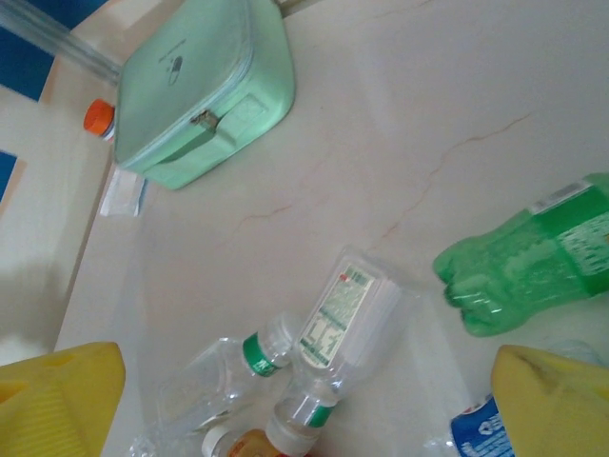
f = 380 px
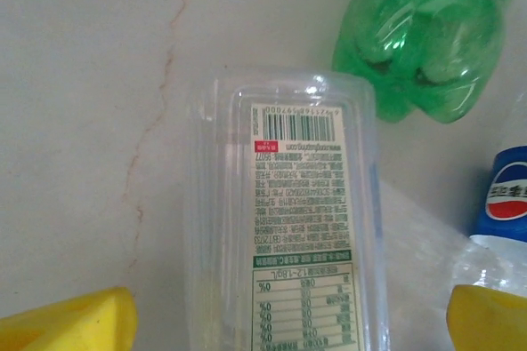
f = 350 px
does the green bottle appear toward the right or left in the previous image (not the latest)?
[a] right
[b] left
a
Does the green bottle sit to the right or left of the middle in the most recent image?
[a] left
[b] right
b
